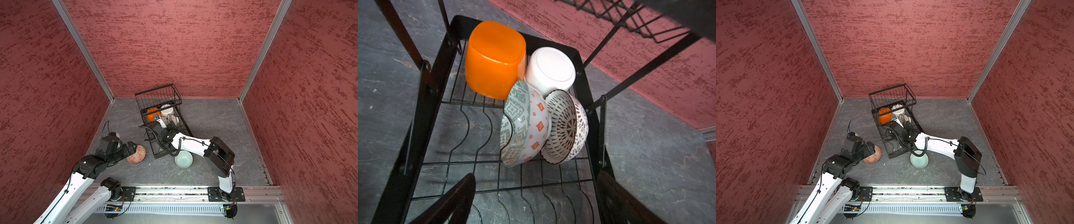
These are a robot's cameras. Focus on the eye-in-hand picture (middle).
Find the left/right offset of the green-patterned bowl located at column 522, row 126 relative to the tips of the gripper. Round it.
Probably 2 centimeters left.
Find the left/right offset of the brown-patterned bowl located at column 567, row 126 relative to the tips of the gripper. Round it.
Probably 6 centimeters right.
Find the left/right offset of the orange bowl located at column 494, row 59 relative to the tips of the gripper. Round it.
Probably 6 centimeters left.
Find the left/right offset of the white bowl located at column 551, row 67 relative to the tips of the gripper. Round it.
Probably 4 centimeters right.
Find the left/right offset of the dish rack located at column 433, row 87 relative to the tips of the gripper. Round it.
Probably 14 centimeters left.
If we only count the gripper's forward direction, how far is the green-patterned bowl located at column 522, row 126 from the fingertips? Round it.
Still 14 centimeters.
